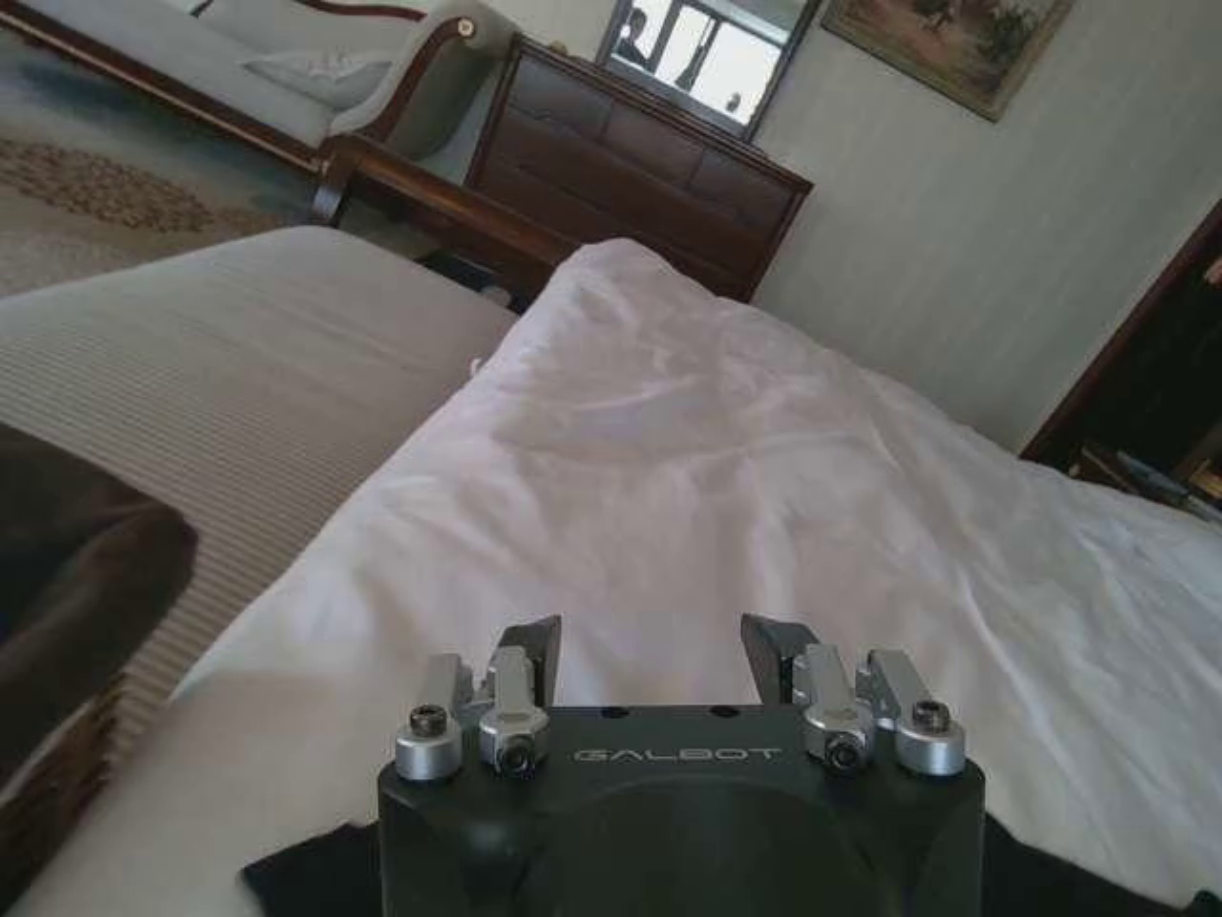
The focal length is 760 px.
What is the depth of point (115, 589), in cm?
22.6
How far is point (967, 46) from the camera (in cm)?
268.3
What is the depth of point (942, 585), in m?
0.627
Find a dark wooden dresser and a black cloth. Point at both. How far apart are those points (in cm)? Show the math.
Dark wooden dresser: pixel (592, 157), depth ~ 251.1 cm
Black cloth: pixel (329, 877), depth ~ 19.5 cm
Difference across the image ~ 114.2 cm
Depth difference = 251.1 - 19.5 = 231.6 cm
Straight-line distance = sqrt(difference across the image**2 + depth difference**2) = sqrt(114.2**2 + 231.6**2) = 258.2 cm
